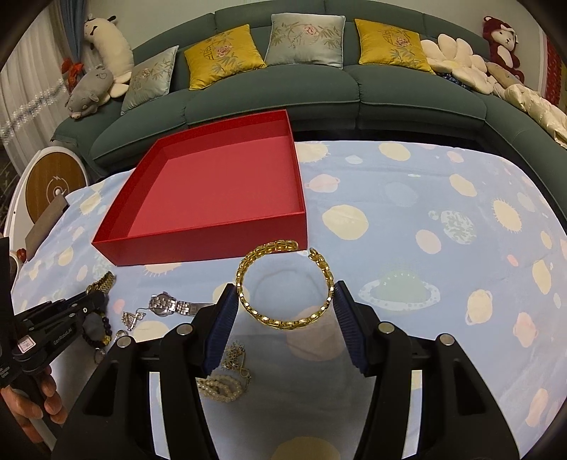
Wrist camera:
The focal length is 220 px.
How far off is the point at (360, 279) from the point at (370, 53) (centimeters)? A rough figure will do. Just the number.
119
The point at (137, 251) and the point at (370, 53): which of them is farther from the lens?
point at (370, 53)
From the camera, how far is the point at (304, 329) (centimeters)? A rough figure will do. Just the number.
15
I'd like the distance from the camera to the point at (360, 279). [centimeters] A rough figure will do. Just the number.
17
The point at (343, 76) and the point at (255, 107): distance (centimeters)? A rough figure will do. Just the number.
38
Estimate depth: the point at (255, 107). [centimeters] A rough figure will do. Just the number.
72
Looking at this photo, is the point at (343, 76) or the point at (260, 171) farther from where the picture was taken?
point at (343, 76)
If you measured straight from the point at (260, 171) to the point at (137, 251) with a ruler, what would you get (centimeters)? A rough figure will do. Just the number.
19
